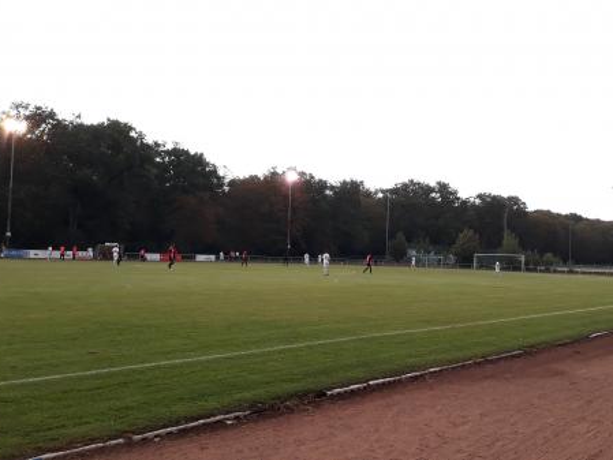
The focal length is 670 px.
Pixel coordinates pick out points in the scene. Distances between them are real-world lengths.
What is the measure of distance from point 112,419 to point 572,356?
9.17m

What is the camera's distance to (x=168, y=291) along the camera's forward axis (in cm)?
2421

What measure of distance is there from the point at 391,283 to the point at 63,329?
24.6 m

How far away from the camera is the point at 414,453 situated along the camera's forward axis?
628 centimetres

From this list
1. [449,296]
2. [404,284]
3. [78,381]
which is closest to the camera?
[78,381]

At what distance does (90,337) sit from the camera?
12143 mm

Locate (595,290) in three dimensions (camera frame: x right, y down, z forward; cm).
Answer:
(1605, 334, 3657)

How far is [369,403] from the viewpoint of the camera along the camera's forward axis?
836 cm

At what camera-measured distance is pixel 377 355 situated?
1152 centimetres

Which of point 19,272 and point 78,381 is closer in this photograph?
point 78,381

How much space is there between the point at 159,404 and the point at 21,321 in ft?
25.0

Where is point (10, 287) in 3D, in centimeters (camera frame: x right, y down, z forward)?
(-1040, 202, 2370)

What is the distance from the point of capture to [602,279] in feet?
195

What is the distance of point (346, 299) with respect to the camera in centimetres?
2293

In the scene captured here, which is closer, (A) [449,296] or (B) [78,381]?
(B) [78,381]

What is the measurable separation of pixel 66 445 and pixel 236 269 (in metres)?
48.4

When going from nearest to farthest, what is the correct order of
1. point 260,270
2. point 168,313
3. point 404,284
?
point 168,313
point 404,284
point 260,270

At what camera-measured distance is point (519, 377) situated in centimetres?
1052

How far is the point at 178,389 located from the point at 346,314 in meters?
9.74

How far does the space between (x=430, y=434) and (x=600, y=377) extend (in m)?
5.02

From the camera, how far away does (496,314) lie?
19.7 meters

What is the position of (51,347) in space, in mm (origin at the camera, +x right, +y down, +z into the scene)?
(-4153, 1913, 10962)
